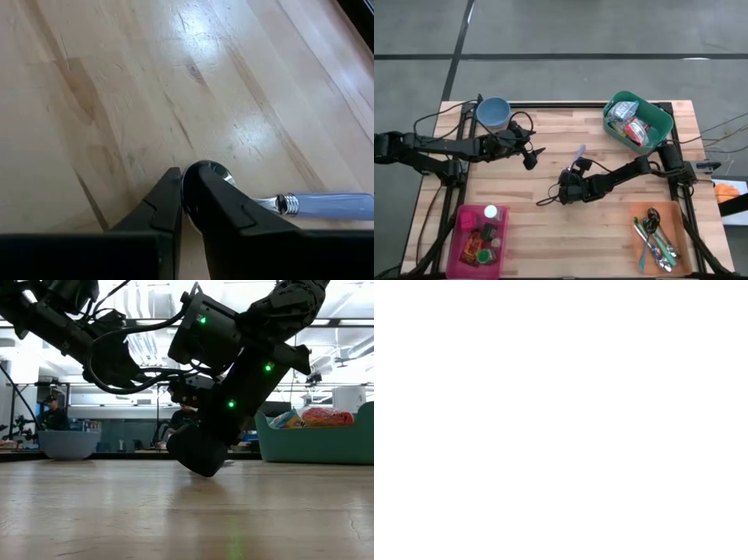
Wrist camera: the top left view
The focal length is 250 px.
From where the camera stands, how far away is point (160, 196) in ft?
0.257

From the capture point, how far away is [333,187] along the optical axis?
156mm

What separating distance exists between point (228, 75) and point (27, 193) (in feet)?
0.370

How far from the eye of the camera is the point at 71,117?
0.093 m

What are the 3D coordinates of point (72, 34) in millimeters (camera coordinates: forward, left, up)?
(104, 49, 45)

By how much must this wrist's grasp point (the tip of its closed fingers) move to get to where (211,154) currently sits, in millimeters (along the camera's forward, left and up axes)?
(7, -9, 12)

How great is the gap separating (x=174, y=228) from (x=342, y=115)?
6.82 inches

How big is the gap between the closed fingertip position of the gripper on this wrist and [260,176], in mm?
39

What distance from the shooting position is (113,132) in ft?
0.320

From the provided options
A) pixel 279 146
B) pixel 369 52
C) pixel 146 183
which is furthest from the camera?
pixel 369 52

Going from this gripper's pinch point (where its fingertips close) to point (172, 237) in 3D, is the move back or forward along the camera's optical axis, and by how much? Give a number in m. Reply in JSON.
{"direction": "back", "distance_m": 0.049}

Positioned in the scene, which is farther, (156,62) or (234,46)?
(234,46)

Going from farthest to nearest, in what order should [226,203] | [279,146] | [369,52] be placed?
1. [369,52]
2. [279,146]
3. [226,203]

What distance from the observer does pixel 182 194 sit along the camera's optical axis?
86 mm

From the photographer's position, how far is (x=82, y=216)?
0.084 meters

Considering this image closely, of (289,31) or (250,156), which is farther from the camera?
(289,31)

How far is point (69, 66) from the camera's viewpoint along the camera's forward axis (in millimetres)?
99

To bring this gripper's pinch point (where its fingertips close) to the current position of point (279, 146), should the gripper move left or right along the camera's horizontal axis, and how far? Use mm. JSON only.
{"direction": "right", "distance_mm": 48}

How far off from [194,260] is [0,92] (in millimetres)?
93

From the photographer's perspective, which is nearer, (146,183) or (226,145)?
(146,183)

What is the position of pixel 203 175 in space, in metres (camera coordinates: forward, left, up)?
(0.098, -0.006, -0.013)

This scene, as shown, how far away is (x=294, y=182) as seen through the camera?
140 mm

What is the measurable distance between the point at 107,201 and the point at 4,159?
1.44 inches

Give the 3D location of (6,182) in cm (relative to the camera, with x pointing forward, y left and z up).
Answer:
(7.6, 5.7, -1.3)

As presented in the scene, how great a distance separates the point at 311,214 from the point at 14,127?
14.3 centimetres

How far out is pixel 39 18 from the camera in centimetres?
9.9

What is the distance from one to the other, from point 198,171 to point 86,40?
0.074 meters
